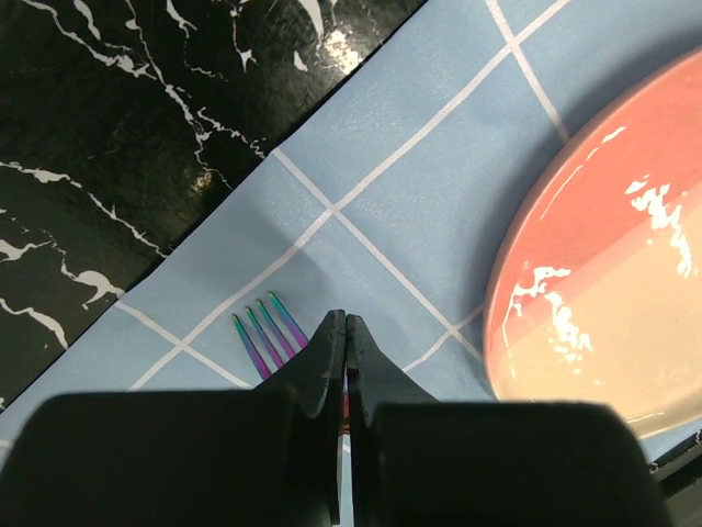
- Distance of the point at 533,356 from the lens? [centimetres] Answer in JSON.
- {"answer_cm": 20.2}
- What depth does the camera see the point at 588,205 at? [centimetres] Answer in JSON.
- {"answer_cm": 16.7}
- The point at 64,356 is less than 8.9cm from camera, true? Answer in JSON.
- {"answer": false}
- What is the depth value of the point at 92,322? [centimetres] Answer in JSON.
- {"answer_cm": 15.9}
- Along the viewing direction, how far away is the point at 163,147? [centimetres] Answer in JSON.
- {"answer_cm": 13.5}
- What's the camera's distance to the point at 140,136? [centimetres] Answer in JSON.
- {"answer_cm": 13.2}
